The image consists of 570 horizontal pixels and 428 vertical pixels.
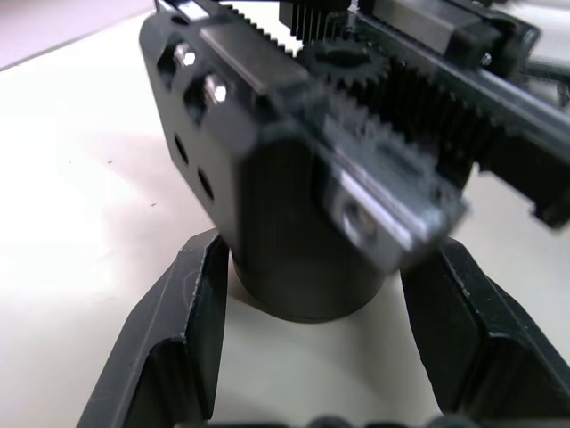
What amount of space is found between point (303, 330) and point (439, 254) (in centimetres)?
4.1

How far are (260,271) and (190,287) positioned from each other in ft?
0.050

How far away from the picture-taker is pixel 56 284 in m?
0.098

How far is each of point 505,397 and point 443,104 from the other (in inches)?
2.09

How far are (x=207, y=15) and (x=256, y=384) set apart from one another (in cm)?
8.1

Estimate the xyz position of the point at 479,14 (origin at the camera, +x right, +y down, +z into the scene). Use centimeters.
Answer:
(3.7, -3.7, 6.5)

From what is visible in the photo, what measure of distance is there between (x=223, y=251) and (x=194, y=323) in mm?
25

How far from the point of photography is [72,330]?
8.9 cm

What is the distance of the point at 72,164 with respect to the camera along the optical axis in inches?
5.21

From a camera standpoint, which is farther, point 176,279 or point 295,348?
point 295,348

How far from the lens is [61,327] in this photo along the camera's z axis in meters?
0.089

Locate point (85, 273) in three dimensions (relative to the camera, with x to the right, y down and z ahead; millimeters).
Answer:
(-58, 18, 101)

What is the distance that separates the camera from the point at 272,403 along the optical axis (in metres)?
0.080

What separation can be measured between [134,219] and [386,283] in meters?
0.082

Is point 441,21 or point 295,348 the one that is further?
point 295,348

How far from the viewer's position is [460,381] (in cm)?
6.4

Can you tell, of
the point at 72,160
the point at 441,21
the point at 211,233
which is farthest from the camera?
the point at 72,160

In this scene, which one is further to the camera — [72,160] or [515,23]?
[72,160]

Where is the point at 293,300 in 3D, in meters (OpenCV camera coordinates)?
(0.002, 0.021, 0.081)

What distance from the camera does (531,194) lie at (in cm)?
6.2

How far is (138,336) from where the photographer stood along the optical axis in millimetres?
59

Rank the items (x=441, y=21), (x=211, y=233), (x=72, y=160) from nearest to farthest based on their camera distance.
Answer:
(x=441, y=21), (x=211, y=233), (x=72, y=160)

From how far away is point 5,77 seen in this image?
0.586ft
